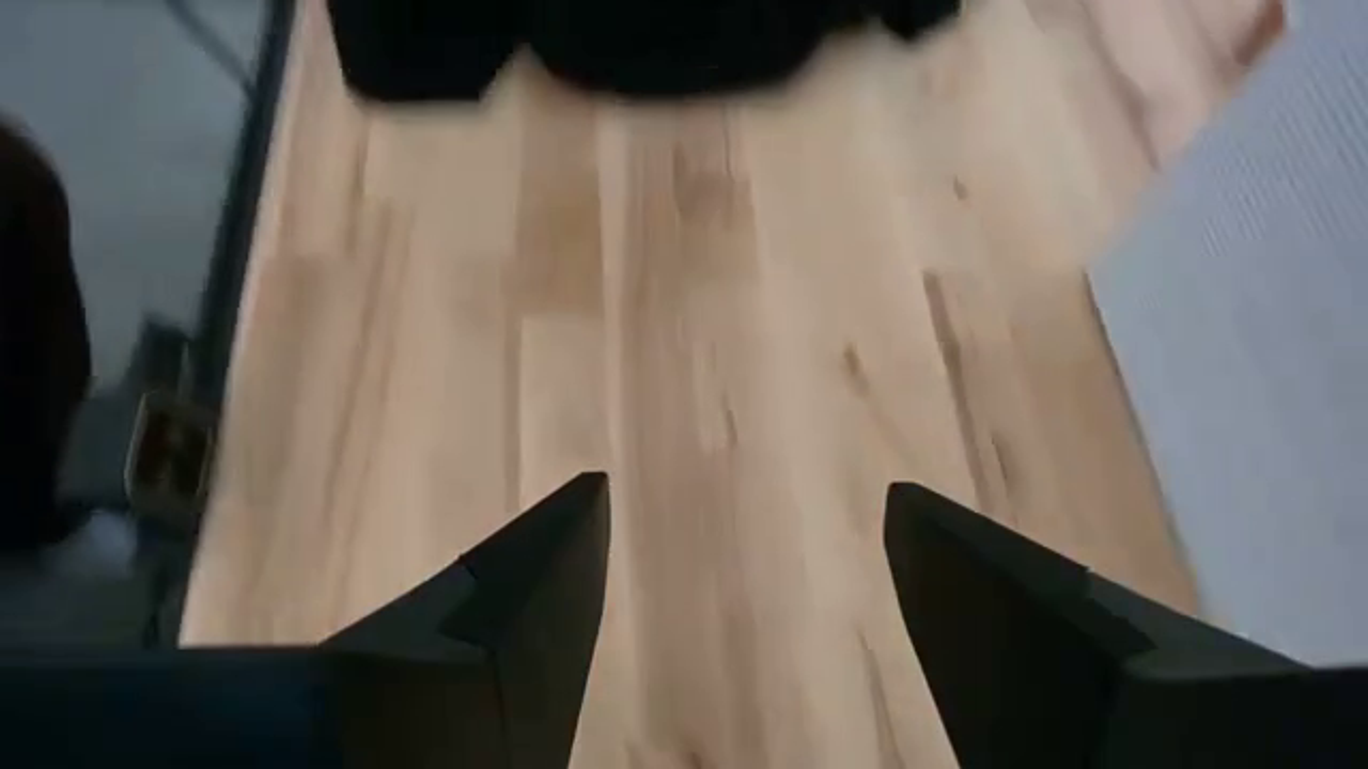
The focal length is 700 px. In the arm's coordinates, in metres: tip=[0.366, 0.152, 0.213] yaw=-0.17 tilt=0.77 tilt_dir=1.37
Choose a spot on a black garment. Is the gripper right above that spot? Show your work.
Black garment: pixel (424, 50)
Going straight down, the gripper lands at: (696, 624)
Error right in the picture ~ -0.164 m
Error up in the picture ~ 0.325 m
Picture right, in the arm's axes = (cos(yaw), sin(yaw)) = (cos(-0.17), sin(-0.17)) = (0.986, -0.169)
Picture up, in the arm's axes = (-sin(yaw), cos(yaw)) = (0.169, 0.986)
Move = error right * picture right + error up * picture up = -0.164 * (0.986, -0.169) + 0.325 * (0.169, 0.986) = (-0.107, 0.348) m
Target = tip + move = (0.366, 0.152) + (-0.107, 0.348) = (0.259, 0.500) m
Distance to move = sqrt((-0.107)**2 + 0.348**2) = 0.364 m
Lined up (within 0.02 m)? 0.364 >= 0.02, so no
